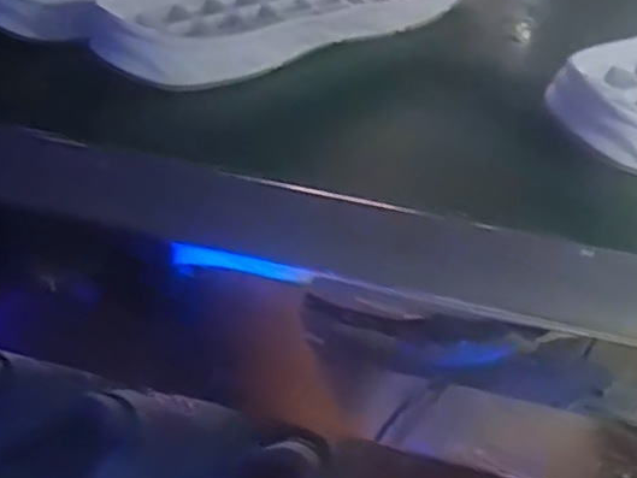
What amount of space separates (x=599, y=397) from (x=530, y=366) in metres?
0.06

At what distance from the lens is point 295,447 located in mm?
540

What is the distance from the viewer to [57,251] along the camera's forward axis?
3.582 ft

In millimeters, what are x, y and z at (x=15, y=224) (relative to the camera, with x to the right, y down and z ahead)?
(-378, -21, 1028)

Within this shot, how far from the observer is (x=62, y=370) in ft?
2.05

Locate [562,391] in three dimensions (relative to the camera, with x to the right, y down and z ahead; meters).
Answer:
(0.213, 0.132, 0.654)

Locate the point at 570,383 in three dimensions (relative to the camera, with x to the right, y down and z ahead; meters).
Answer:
(0.224, 0.127, 0.668)

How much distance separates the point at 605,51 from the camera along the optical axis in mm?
372

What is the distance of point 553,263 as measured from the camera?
570 millimetres

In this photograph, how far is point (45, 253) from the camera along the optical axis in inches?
42.75

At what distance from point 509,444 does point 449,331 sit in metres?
0.13

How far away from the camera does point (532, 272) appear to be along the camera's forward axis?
0.59 meters

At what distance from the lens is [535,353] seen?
2.264ft

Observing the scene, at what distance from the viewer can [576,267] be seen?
567mm
